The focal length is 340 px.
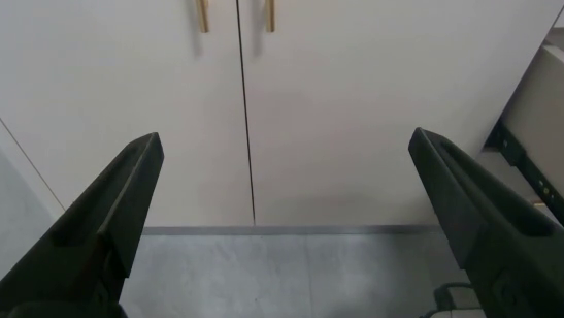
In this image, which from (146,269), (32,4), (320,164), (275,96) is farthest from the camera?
(146,269)

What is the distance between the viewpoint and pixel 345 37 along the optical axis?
452mm

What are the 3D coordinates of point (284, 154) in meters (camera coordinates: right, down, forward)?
(0.003, -0.009, 0.608)

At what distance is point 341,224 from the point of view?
78.9 cm

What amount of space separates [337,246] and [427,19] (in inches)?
23.48

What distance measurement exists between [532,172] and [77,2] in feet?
2.24

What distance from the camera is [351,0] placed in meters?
0.42

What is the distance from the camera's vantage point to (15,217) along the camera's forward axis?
58.3cm

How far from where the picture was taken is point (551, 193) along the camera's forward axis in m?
0.50

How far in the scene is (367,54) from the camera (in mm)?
473

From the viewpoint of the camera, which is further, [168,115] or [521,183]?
[521,183]

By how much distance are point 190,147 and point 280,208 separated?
0.828ft

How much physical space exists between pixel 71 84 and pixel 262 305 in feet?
1.97

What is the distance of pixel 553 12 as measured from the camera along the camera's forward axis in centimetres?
45.0

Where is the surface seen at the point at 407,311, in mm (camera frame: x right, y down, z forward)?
(285, 345, 777)

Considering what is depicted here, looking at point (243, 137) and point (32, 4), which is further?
point (243, 137)

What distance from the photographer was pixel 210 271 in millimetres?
822

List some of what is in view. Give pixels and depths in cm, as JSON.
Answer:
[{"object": "closed cabinet doors", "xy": [243, 91], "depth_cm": 50.5}]
